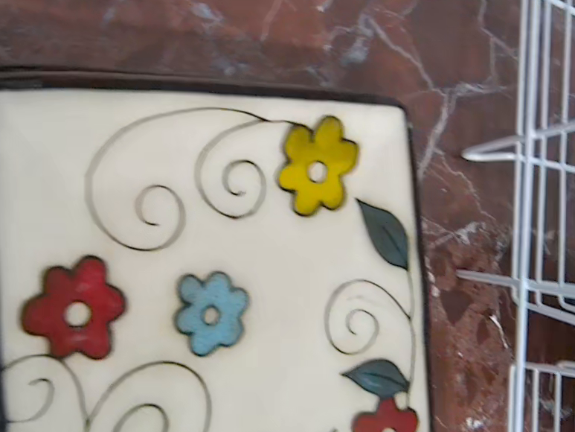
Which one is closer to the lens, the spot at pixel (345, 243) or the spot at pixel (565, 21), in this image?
the spot at pixel (345, 243)
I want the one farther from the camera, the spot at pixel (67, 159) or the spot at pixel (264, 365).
the spot at pixel (264, 365)
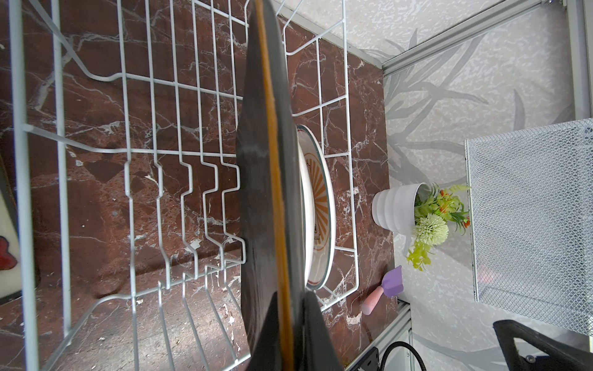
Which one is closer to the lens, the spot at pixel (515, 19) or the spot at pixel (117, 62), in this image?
the spot at pixel (117, 62)
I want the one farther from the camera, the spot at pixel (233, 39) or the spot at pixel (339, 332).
the spot at pixel (339, 332)
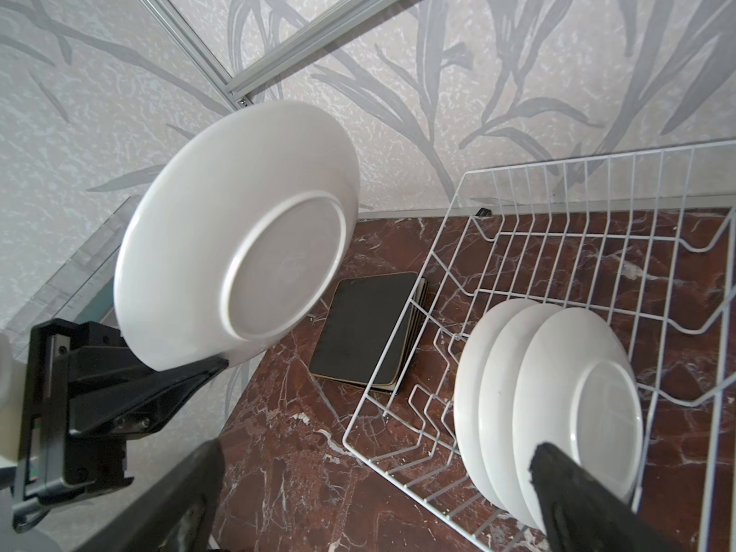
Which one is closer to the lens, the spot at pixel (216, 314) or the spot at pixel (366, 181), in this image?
the spot at pixel (216, 314)
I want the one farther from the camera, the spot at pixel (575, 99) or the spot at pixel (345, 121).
the spot at pixel (345, 121)
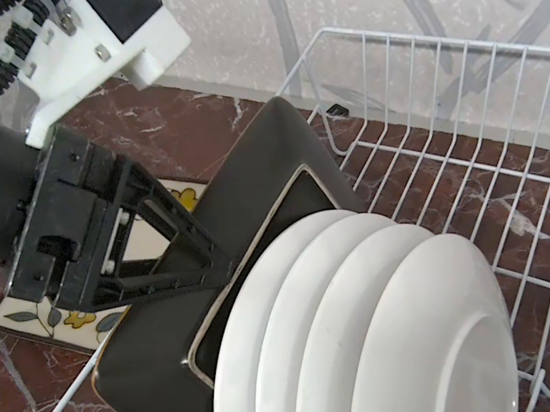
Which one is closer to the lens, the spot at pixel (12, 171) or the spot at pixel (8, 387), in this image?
the spot at pixel (12, 171)
